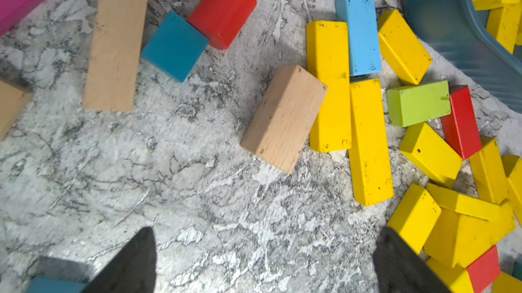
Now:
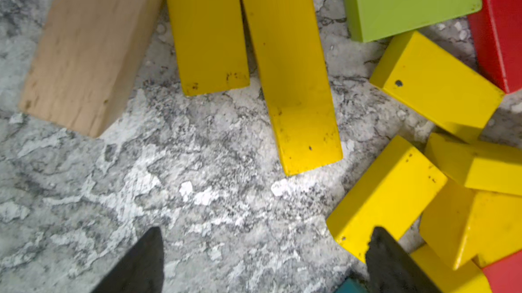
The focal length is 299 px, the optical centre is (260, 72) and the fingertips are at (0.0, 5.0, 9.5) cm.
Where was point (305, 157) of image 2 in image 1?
[376, 194]
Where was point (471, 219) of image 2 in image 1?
[459, 232]
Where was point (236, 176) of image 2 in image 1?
[329, 210]
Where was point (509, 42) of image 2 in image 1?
[463, 132]
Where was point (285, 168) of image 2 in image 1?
[366, 202]
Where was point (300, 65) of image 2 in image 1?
[376, 137]
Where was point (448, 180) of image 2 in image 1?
[443, 210]
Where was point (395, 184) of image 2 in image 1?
[417, 213]
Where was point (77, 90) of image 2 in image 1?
[287, 143]
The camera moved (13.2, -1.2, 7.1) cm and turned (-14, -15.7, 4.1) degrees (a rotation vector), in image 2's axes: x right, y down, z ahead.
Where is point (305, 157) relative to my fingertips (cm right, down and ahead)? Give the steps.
Match in image 1: (376, 194)
Lens distortion: small
Without the rotation = (376, 194) rotated by (14, 15.7, -4.1) degrees = (479, 115)
Parallax in x = 479 - 305 = 174 px
Pixels from centre = 479 - 260 = 219 px
Depth = (focal length * move right - pixels from centre * move ahead) / parallax = (299 * 13.2 - 219 * 7.1) / 174 = (3946.8 - 1554.9) / 174 = 2391.9 / 174 = 13.7 cm
Right of the camera: about 2.1 cm
Down from the camera: about 3.7 cm
From the fingertips = (right, down, depth) - fingertips = (2.1, 3.7, 13.7) - (0.0, 5.0, 9.5) = (2.1, -1.3, 4.2) cm
Would the fingertips close on that exact spot? no
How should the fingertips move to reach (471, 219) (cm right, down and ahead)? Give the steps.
Match in image 1: (459, 232)
Lens distortion: small
Without the rotation = (459, 232) rotated by (14, 15.7, -4.1) degrees = (587, 156)
Parallax in x = 587 - 471 = 116 px
Pixels from centre = 587 - 260 = 327 px
Depth = (focal length * move right - pixels from centre * move ahead) / parallax = (299 * 13.2 - 327 * 7.1) / 116 = (3946.8 - 2321.7) / 116 = 1625.1 / 116 = 14.0 cm
Right of the camera: about 9.9 cm
Down from the camera: about 6.5 cm
From the fingertips = (right, down, depth) - fingertips = (9.9, 6.5, 14.0) - (0.0, 5.0, 9.5) = (9.9, 1.5, 4.5) cm
Would the fingertips close on that exact spot? no
